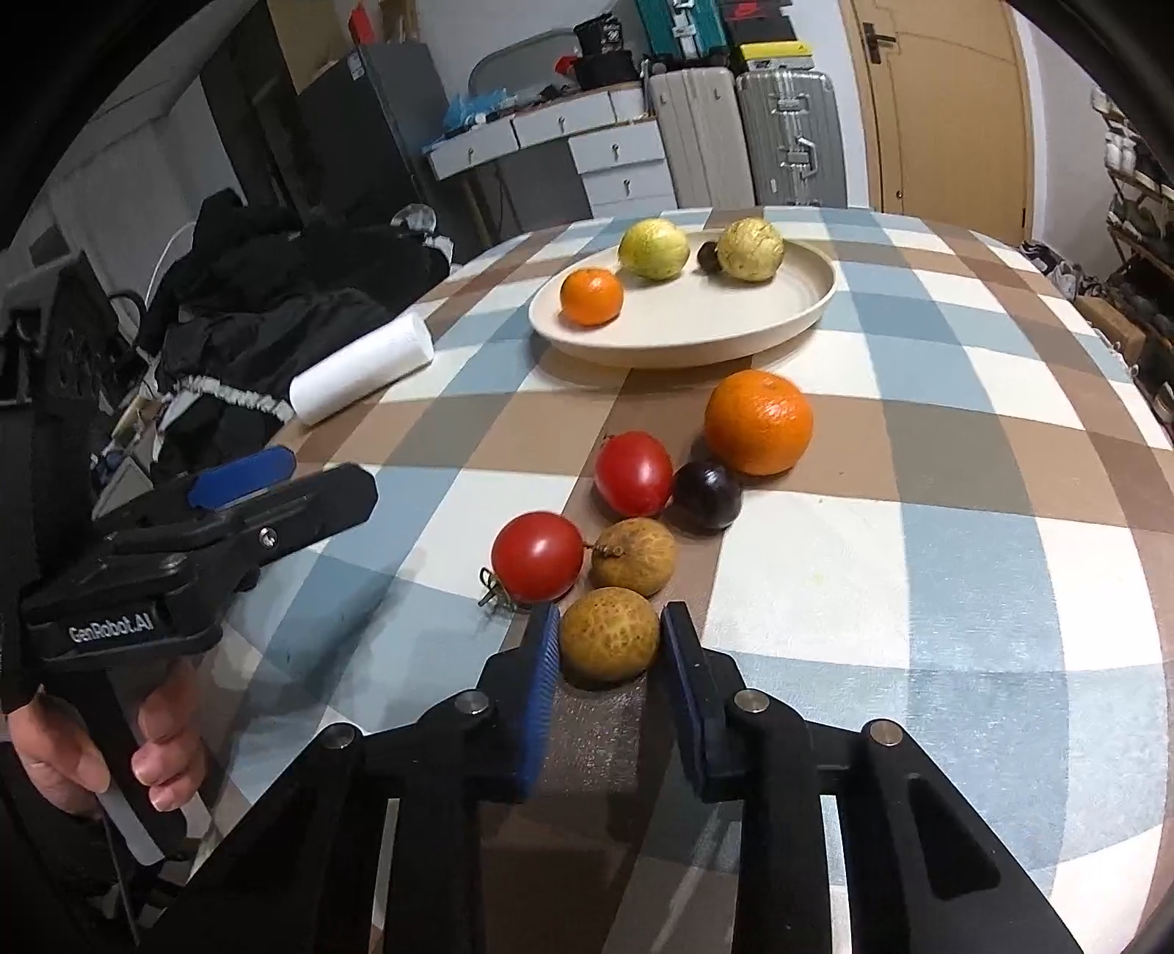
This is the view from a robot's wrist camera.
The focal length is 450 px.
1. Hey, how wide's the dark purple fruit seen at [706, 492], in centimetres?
The dark purple fruit seen at [706, 492] has a width of 2.5cm.
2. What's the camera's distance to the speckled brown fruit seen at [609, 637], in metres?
From the viewpoint of this photo, the speckled brown fruit seen at [609, 637] is 0.112m away.
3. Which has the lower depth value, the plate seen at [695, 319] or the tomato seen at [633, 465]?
Of the plate seen at [695, 319] and the tomato seen at [633, 465], the camera is closer to the tomato.
